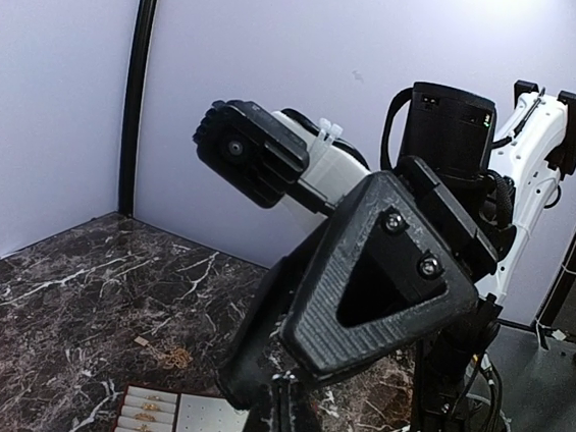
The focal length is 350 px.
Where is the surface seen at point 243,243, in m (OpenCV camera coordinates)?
(-0.099, 0.060, 0.771)

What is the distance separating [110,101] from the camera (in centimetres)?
70.1

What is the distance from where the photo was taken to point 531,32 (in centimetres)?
46.6

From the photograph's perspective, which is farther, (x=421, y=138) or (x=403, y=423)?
(x=403, y=423)

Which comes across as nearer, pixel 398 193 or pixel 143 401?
pixel 398 193

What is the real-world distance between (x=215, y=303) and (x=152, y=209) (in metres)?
0.405

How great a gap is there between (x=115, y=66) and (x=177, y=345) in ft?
2.031

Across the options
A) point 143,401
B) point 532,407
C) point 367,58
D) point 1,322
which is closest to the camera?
point 143,401

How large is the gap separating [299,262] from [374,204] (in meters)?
0.054

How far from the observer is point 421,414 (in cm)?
38.1

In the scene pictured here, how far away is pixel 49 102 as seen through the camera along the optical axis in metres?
0.540

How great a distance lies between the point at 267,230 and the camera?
74.3 cm

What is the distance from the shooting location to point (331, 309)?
8.9 centimetres

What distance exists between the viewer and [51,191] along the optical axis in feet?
1.991

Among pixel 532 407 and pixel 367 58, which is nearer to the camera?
pixel 532 407

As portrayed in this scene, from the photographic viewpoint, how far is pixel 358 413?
37.8cm

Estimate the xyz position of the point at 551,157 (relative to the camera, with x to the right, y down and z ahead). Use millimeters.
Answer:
(330, -72, 349)

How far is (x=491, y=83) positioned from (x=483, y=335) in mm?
425

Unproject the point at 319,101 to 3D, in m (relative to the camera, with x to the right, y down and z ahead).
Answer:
(0.060, -0.215, 0.634)

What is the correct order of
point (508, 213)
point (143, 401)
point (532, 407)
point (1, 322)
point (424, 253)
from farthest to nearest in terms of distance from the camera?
point (532, 407) → point (1, 322) → point (143, 401) → point (508, 213) → point (424, 253)

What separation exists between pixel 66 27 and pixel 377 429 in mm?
831

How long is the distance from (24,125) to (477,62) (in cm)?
82.8

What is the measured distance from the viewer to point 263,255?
761 mm
